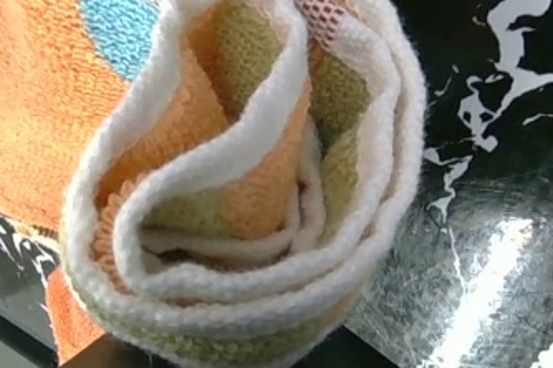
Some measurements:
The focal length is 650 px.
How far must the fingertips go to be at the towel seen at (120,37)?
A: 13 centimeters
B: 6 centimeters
B: 6 centimeters
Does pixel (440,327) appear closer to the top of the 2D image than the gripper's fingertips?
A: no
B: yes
A: no
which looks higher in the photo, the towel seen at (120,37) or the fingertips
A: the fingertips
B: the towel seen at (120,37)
B: the towel seen at (120,37)
